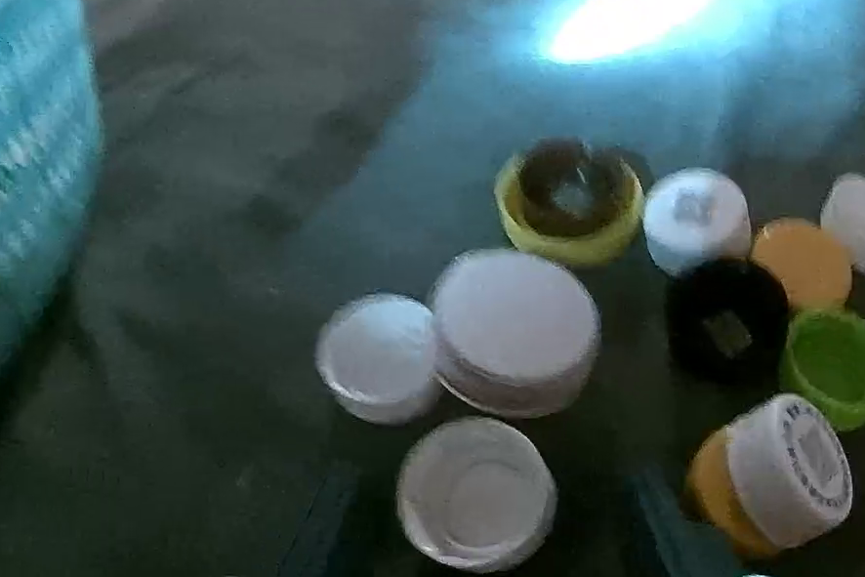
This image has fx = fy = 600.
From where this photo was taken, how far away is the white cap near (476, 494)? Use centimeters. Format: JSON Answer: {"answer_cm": 12}
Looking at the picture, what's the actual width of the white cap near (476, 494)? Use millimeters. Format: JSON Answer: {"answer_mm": 33}
